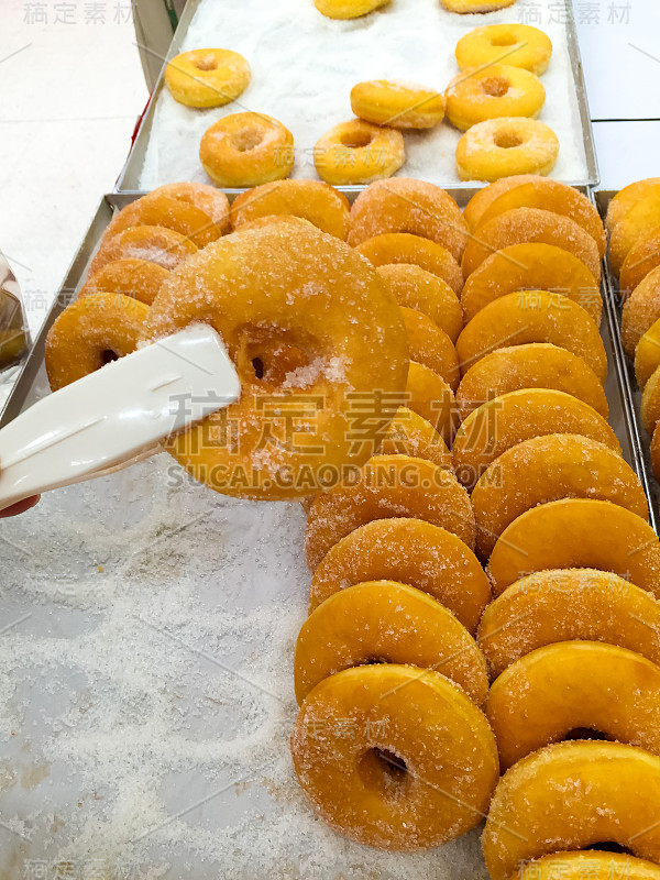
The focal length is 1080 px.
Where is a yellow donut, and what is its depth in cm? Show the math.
Position in the image: (395, 756)
Edges: (298, 714), (490, 795)
Apparent size = sqrt((490 - 298)^2 + (795 - 714)^2) = 208 px
Actual size: about 8.2 cm
Distance = focal length * actual size / apparent size = 1080 * 8.2 / 208 = 42.6 cm
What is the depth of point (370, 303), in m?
0.400
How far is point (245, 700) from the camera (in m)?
0.508
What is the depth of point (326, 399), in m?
0.396
